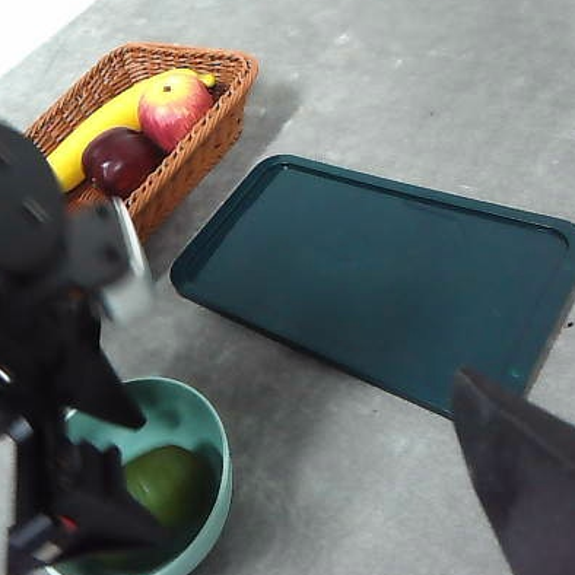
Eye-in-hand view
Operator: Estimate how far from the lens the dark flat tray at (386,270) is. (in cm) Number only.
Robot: 46.6
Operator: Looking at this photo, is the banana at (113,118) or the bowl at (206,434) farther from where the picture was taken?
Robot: banana
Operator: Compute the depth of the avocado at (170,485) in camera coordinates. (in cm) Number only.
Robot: 36.3
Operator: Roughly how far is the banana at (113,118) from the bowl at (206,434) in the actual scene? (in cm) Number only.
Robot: 33.2
